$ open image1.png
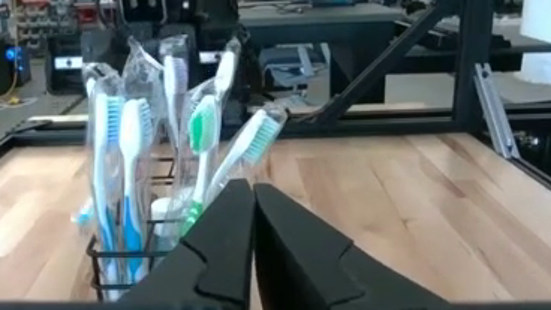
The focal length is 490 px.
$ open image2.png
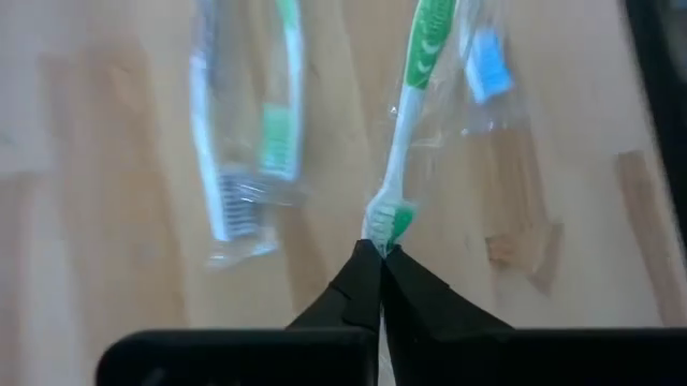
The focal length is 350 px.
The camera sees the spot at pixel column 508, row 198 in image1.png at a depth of 57.1 centimeters.
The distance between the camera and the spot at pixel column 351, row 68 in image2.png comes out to 20.1 centimeters.
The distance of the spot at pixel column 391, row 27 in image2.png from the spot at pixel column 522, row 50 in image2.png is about 8.6 centimeters.
